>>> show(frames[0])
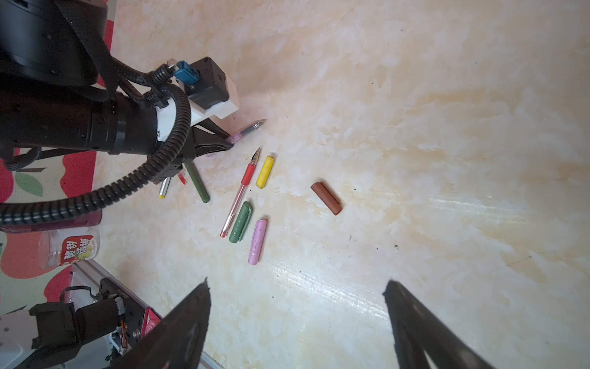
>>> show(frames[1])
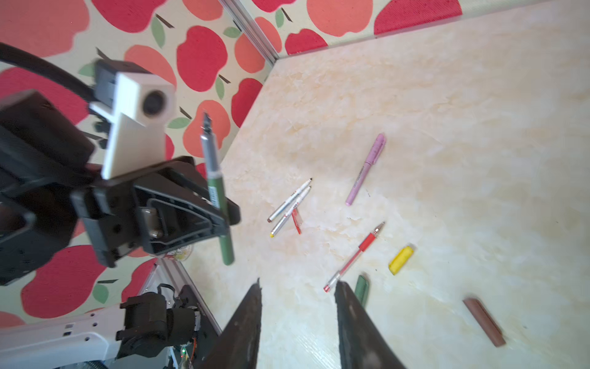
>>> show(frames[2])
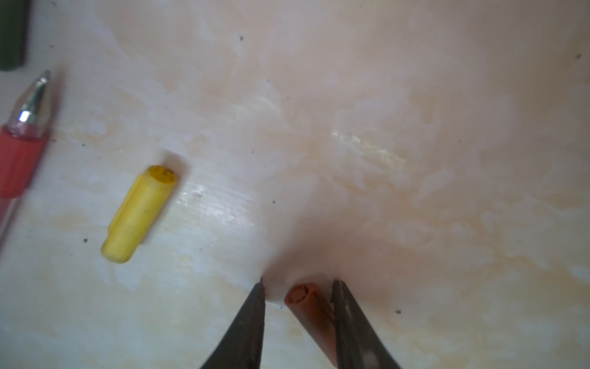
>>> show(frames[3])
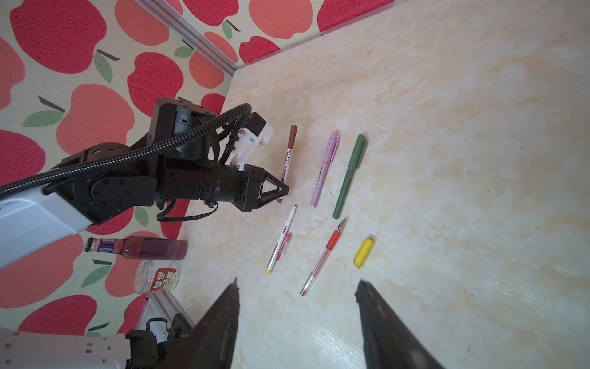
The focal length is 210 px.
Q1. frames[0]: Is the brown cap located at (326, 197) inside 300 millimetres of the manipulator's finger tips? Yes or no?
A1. yes

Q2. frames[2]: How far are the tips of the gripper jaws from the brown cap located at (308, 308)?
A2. 10 millimetres

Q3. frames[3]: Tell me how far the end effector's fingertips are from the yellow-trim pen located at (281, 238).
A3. 307 millimetres

